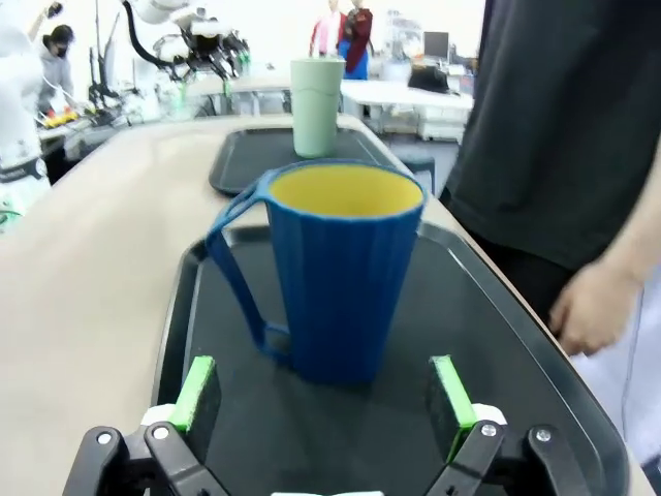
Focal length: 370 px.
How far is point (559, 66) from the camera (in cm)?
28.5
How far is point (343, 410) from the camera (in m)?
0.207
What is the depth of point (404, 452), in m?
0.183
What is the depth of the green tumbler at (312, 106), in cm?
58.3
